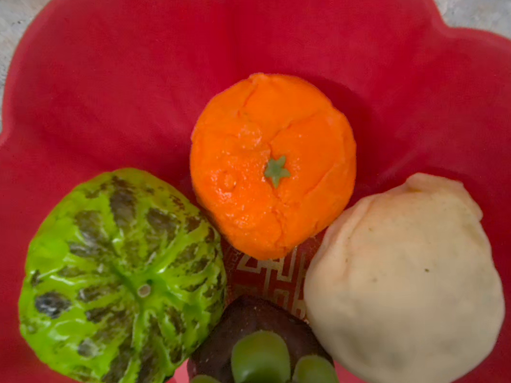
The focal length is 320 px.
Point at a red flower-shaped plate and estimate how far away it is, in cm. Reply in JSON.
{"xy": [175, 6], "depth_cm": 11.8}
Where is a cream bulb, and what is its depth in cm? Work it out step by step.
Pixel: (404, 290)
Edges: (318, 338), (490, 246)
Size in the image = √((490 − 318)² + (338 − 246)²) = 195 px
Physical size ≈ 6.8 cm
Distance = focal length × physical size ÷ size in the image = 320 × 6.8 ÷ 195 = 11.2 cm
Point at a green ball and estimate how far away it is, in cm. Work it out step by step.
Pixel: (120, 279)
Edges: (43, 221), (196, 347)
Size in the image = √((196 − 43)² + (347 − 221)²) = 198 px
Physical size ≈ 6.4 cm
Distance = focal length × physical size ÷ size in the image = 320 × 6.4 ÷ 198 = 10.3 cm
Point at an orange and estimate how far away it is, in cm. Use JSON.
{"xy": [272, 164], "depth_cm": 11.2}
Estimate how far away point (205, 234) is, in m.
0.12
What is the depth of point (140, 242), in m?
0.10
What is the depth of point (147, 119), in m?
0.14
